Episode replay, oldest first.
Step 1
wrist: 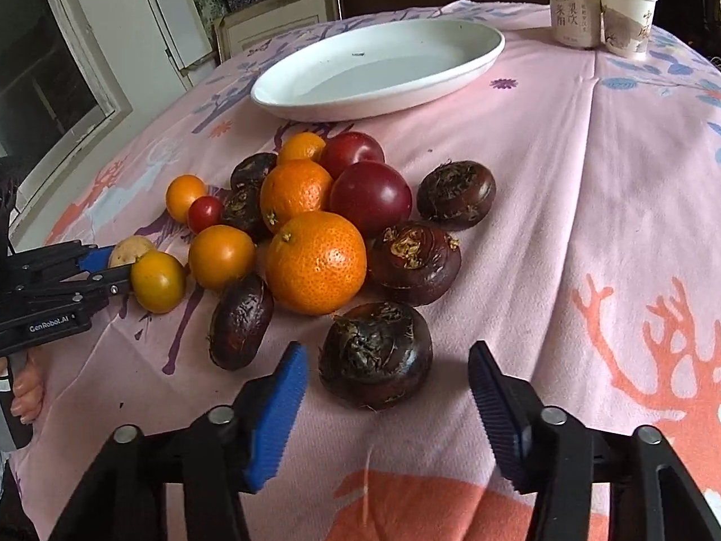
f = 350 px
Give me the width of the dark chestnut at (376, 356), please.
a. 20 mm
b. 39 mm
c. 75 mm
b. 39 mm
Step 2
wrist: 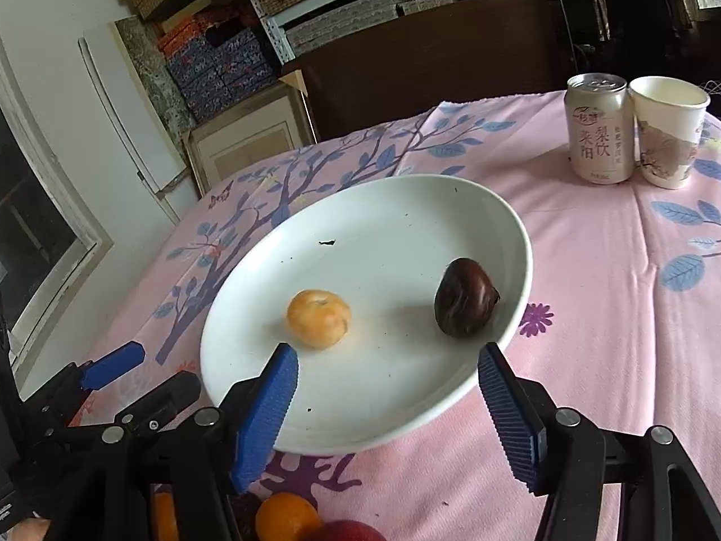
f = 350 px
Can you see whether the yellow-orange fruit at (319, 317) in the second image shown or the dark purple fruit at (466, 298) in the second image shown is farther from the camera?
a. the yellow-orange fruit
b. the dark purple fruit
a. the yellow-orange fruit
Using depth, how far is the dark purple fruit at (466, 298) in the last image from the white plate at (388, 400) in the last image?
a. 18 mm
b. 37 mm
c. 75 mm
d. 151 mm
c. 75 mm
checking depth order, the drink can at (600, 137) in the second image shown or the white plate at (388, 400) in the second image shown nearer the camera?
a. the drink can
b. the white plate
b. the white plate
